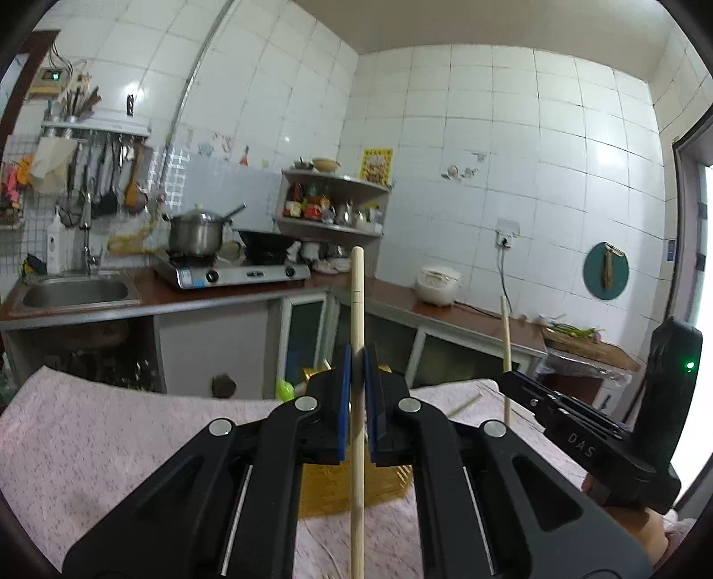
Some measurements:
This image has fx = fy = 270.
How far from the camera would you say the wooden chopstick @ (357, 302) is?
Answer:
Somewhere near 13.5 centimeters.
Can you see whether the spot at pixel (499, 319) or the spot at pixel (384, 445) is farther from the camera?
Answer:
The spot at pixel (499, 319) is the farther one.
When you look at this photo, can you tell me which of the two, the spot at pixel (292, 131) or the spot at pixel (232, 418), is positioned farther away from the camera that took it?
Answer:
Looks like the spot at pixel (292, 131).
